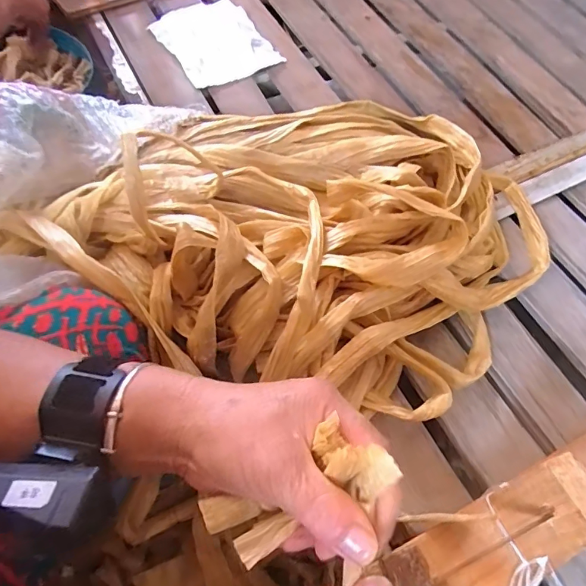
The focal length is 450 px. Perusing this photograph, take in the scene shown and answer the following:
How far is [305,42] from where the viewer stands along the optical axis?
641 mm

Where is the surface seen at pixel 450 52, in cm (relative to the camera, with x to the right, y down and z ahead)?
(22.6, -34.3, 63.2)

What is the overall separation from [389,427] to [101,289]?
0.262 metres

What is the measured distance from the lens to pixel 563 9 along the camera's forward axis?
681 mm

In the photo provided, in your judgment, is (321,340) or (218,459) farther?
(321,340)

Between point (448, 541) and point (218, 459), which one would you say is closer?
point (218, 459)

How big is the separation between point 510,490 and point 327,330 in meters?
0.165

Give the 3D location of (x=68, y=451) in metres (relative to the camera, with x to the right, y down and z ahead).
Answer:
(-0.117, 0.083, 0.248)

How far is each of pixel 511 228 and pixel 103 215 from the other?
41.3 cm

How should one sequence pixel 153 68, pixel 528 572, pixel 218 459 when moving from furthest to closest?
pixel 153 68
pixel 528 572
pixel 218 459

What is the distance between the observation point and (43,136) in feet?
1.582

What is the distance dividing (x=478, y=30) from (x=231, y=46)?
0.359 meters

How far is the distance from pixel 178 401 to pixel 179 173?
28.1cm

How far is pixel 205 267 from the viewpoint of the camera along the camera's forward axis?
434mm

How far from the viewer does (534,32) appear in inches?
25.98

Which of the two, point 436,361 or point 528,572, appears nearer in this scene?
point 528,572

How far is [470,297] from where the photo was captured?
399 mm

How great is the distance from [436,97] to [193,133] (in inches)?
12.52

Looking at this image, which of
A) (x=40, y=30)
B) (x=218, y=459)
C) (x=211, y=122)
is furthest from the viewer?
(x=40, y=30)

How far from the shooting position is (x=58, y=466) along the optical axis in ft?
0.787

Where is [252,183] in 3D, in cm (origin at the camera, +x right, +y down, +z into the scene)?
(-4.0, -11.0, 45.7)

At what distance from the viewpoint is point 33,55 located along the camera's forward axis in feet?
2.409

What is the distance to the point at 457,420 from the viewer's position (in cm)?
37.4
